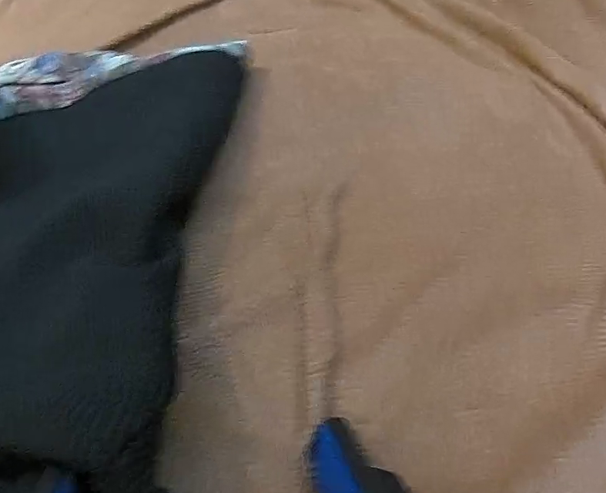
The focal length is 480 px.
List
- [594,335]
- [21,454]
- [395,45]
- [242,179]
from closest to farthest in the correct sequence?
1. [21,454]
2. [594,335]
3. [242,179]
4. [395,45]

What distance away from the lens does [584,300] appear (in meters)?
0.133

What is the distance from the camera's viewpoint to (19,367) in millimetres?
108

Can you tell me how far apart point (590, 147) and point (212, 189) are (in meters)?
0.159

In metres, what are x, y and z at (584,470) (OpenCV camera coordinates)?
(0.077, 0.054, 0.099)

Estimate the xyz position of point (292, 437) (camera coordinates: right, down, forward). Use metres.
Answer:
(-0.002, 0.047, 0.114)

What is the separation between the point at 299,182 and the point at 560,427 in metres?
0.115

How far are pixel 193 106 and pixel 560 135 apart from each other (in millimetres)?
153

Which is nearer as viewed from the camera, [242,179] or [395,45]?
[242,179]

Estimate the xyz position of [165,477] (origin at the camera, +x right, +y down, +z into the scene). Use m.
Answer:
(-0.033, 0.058, 0.107)

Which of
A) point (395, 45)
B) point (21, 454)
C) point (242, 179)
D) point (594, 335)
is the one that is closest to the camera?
point (21, 454)

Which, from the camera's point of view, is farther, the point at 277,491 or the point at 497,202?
the point at 497,202

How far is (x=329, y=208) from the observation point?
15.9cm

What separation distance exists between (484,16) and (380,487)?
0.258 metres

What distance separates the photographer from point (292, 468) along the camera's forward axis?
0.109m

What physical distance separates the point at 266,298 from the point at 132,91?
0.359ft

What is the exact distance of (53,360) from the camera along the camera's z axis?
10.9 centimetres

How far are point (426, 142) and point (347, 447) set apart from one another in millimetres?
121

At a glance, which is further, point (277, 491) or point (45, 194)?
point (45, 194)

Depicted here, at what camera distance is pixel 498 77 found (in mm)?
208

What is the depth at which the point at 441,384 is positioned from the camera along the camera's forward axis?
11.9cm

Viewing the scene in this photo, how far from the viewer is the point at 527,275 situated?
14.0 centimetres

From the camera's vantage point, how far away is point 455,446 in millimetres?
108
